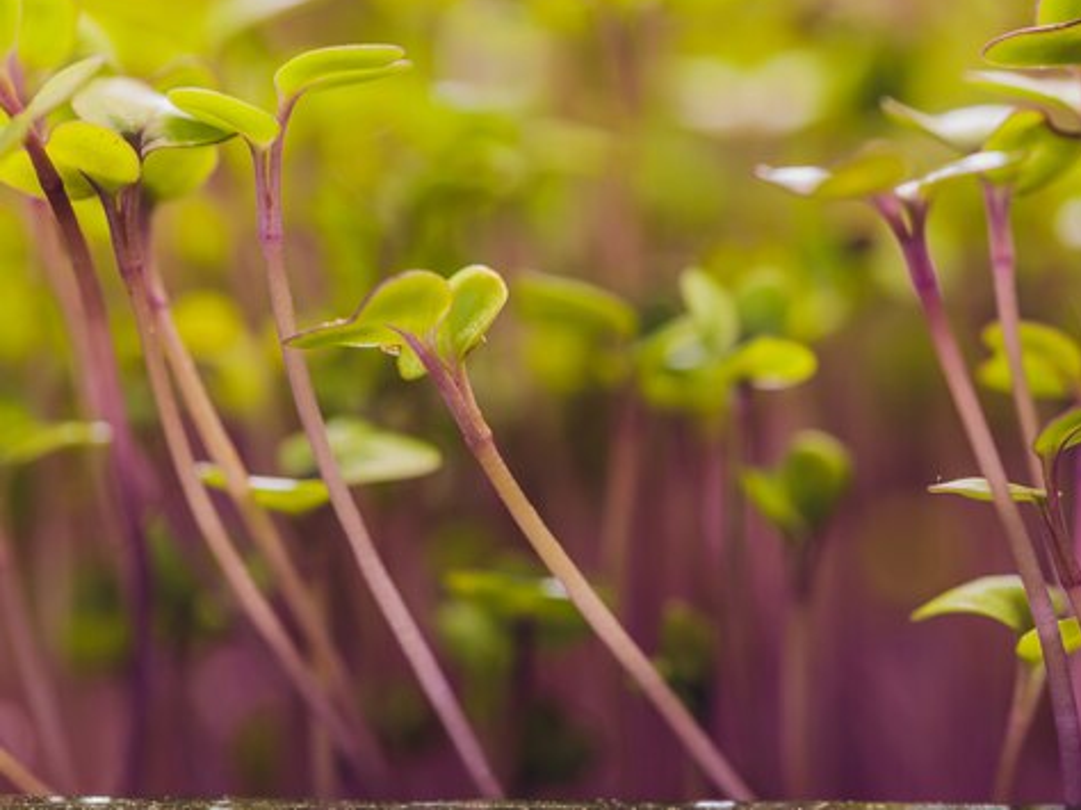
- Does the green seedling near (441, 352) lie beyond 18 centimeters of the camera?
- no
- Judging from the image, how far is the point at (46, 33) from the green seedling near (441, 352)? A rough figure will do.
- about 3 centimeters
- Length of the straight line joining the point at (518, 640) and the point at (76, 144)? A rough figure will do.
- about 6 centimeters
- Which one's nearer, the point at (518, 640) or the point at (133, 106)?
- the point at (133, 106)
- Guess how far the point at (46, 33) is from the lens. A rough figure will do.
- about 13 centimeters
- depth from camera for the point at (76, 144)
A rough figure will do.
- about 12 centimeters
